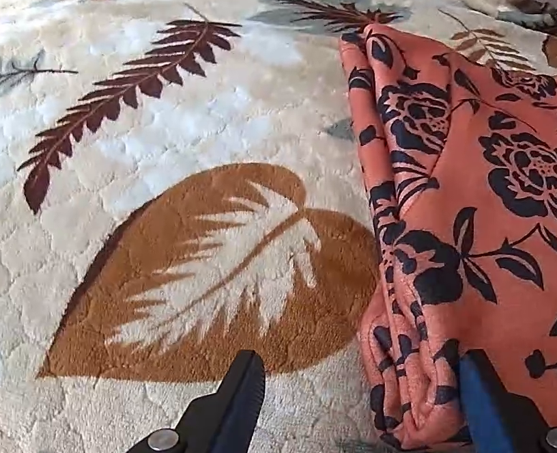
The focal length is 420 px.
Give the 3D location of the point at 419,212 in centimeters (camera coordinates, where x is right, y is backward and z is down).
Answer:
(5.3, -15.4, -0.6)

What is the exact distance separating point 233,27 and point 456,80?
0.185m

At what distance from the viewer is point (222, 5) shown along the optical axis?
0.345 meters

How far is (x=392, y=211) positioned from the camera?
167mm

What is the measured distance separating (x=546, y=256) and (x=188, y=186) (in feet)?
0.557

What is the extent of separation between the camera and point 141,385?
147mm

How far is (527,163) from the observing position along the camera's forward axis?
0.593 feet

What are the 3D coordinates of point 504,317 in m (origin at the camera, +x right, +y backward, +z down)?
(0.077, -0.127, 0.031)

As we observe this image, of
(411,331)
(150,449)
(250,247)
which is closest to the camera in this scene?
(150,449)

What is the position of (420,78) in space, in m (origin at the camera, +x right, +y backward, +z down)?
(0.078, -0.220, -0.086)

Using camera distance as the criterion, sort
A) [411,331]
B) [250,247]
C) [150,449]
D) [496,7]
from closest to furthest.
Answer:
[150,449], [411,331], [250,247], [496,7]

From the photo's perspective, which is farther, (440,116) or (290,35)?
(290,35)

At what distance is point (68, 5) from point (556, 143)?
41.1 cm

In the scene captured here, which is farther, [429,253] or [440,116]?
[440,116]

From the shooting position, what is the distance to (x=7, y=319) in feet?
0.504

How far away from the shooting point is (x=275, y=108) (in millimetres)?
257

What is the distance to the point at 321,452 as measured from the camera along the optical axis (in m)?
0.137

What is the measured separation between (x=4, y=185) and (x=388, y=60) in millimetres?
229

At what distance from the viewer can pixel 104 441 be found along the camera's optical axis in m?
0.131

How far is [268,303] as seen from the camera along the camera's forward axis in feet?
0.572

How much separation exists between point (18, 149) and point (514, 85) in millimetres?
327

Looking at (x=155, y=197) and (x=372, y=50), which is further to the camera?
(x=372, y=50)

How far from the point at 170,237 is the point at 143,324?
4.4cm
